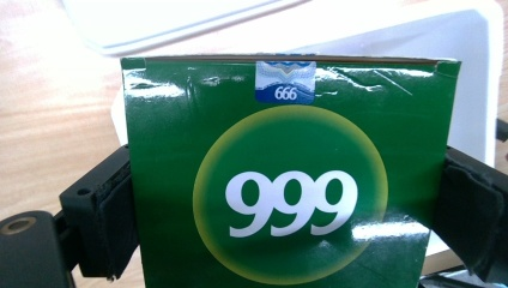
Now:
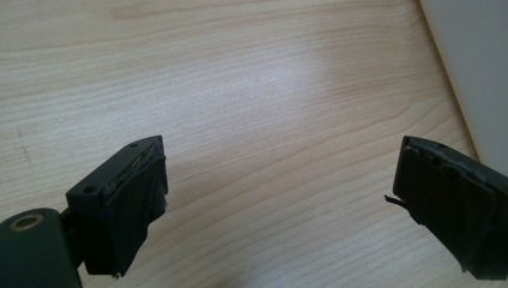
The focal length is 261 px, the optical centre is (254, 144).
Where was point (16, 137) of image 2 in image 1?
out of view
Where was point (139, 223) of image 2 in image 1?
on the gripper
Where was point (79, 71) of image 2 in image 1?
out of view
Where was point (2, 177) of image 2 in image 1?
out of view
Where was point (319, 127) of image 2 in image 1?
hidden
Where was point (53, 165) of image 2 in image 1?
out of view
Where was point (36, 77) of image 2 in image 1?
out of view
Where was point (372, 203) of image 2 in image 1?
hidden
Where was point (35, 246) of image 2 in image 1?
on the gripper
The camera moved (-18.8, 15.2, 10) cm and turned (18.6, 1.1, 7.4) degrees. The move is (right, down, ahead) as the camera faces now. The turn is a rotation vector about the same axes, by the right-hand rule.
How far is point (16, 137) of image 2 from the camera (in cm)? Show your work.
Match in image 1: out of view, so can't triangulate
Estimated depth ≈ 12.2 cm
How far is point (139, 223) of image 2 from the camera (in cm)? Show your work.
Match in image 1: it moves with the camera, so can't triangulate
Estimated depth ≈ 7.6 cm
